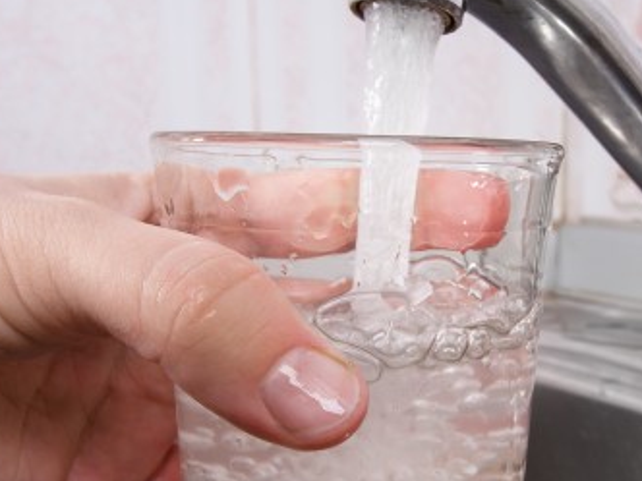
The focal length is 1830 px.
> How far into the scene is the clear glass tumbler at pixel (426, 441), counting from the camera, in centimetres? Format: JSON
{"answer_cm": 32.9}
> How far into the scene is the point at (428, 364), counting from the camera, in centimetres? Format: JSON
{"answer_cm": 32.9}
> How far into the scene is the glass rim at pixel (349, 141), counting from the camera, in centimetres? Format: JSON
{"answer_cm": 31.2}
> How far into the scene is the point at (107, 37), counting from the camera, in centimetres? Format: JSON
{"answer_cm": 71.3}
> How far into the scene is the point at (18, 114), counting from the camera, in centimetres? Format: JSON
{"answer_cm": 70.0}
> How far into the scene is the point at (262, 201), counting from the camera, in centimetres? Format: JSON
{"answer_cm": 32.4}
